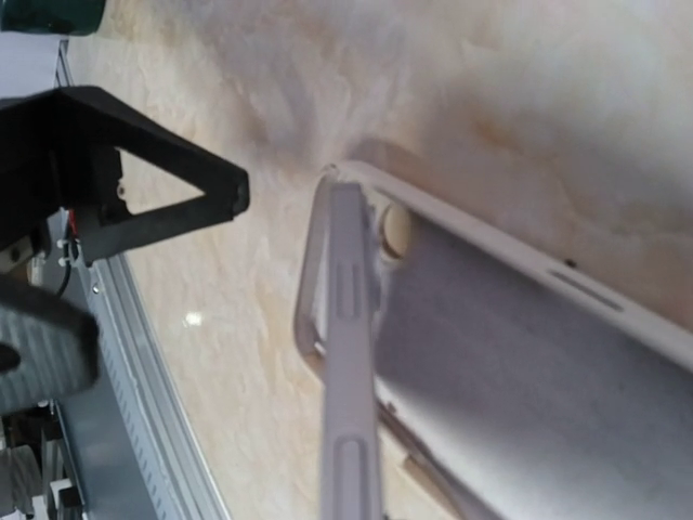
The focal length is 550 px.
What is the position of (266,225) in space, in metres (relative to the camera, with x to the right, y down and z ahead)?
(-0.031, -0.015, 0.231)

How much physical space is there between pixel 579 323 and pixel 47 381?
0.116 metres

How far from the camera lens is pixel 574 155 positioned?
4.70 inches

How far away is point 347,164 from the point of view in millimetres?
181

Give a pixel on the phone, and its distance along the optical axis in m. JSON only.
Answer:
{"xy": [352, 358], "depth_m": 0.080}

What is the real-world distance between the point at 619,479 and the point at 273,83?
0.186 metres

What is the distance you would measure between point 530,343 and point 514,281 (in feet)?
0.053

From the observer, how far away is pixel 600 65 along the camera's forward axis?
11.2cm

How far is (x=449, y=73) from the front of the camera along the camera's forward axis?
0.146 m

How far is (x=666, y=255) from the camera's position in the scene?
104mm

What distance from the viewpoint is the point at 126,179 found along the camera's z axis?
15.46 inches

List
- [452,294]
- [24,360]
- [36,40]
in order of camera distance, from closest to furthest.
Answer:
1. [24,360]
2. [452,294]
3. [36,40]

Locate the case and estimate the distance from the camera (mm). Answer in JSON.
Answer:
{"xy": [520, 314], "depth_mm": 134}

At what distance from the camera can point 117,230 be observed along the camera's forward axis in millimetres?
201

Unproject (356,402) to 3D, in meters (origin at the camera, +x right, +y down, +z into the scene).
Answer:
(0.002, 0.019, 0.072)

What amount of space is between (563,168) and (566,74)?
0.072 ft

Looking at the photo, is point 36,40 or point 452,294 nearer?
point 452,294

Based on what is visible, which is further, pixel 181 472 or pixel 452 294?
pixel 181 472

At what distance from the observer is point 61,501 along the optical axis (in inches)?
27.76
